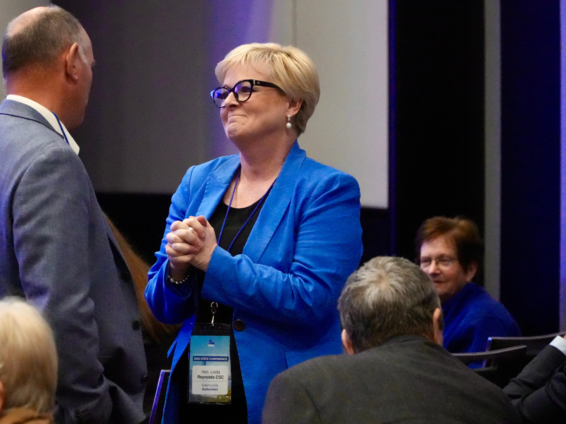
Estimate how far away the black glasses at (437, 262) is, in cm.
921.8
